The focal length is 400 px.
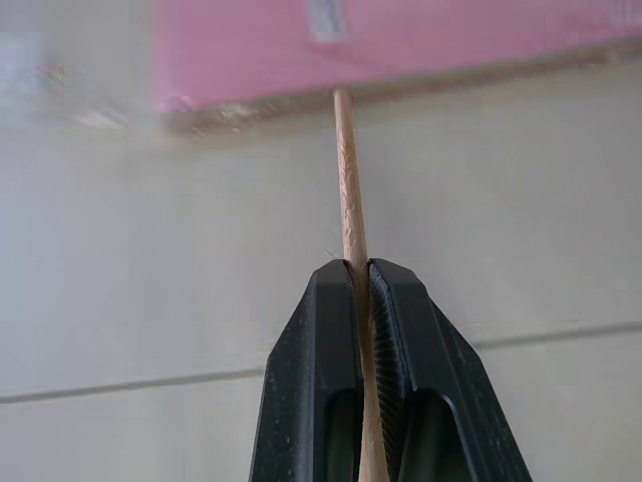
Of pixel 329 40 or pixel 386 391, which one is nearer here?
pixel 386 391

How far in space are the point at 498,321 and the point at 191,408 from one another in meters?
0.13

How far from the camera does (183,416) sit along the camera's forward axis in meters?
0.15

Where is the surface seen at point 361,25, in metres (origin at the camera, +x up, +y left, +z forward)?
(0.129, -0.024, 0.234)

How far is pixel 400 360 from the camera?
0.06 meters

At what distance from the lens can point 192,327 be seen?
167 mm

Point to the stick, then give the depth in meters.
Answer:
(351,215), 0.114 meters

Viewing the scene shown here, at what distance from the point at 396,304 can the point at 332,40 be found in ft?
0.67

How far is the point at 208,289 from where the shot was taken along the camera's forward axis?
17.4 centimetres

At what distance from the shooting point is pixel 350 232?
108 mm

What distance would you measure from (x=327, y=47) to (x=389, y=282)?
0.19m

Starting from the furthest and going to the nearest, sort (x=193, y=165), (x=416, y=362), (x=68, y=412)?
(x=193, y=165) → (x=68, y=412) → (x=416, y=362)

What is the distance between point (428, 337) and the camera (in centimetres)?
6.6

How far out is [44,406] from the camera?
0.15 metres

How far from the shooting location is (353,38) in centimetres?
23.0

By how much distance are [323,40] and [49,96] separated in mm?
163

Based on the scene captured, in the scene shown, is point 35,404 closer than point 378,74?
Yes

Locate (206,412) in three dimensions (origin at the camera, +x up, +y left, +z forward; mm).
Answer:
(-65, 44, 152)
